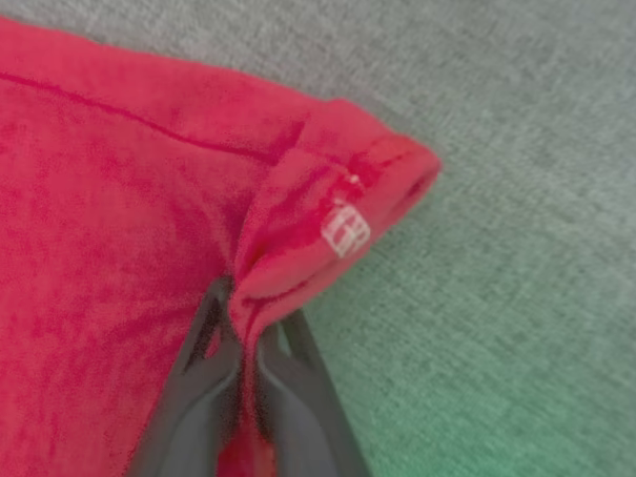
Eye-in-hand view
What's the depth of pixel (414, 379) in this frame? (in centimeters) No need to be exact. 10 centimeters.
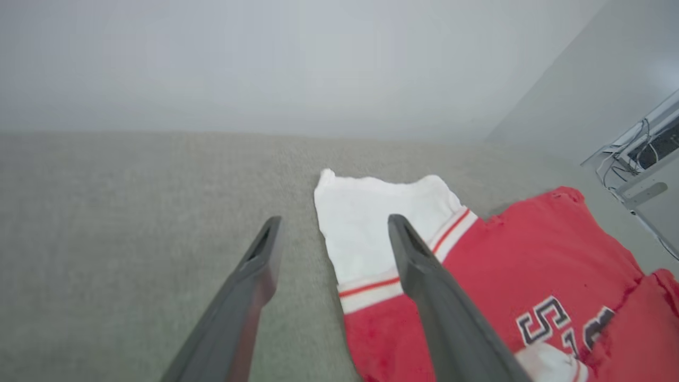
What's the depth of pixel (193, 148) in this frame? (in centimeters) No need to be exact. 28 centimeters.
